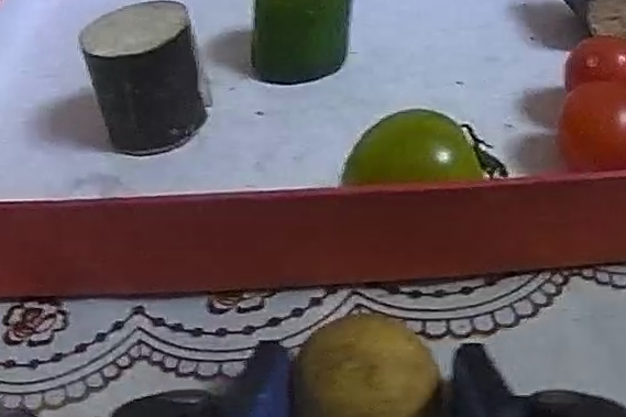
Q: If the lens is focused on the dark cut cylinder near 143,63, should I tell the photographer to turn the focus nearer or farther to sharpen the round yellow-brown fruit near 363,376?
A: nearer
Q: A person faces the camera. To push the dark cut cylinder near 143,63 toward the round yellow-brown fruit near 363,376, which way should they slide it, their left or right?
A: left
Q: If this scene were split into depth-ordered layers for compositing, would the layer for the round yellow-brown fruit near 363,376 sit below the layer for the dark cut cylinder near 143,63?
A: no
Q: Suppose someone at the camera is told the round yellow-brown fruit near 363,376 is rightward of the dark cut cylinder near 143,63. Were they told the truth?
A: yes
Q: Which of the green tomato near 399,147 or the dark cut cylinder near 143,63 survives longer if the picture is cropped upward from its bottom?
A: the dark cut cylinder
